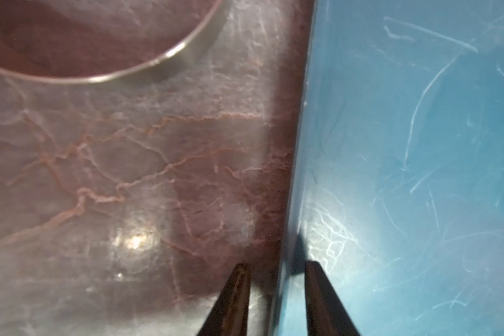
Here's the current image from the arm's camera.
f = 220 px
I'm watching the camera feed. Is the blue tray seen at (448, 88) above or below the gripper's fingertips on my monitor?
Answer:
Above.
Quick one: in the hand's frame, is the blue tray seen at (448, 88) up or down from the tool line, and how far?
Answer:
0.066 m up.
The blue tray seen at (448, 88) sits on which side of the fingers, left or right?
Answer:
Right.
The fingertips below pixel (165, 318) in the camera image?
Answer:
No.
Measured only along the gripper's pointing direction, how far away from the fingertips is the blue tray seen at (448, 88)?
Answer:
Approximately 0.039 m.
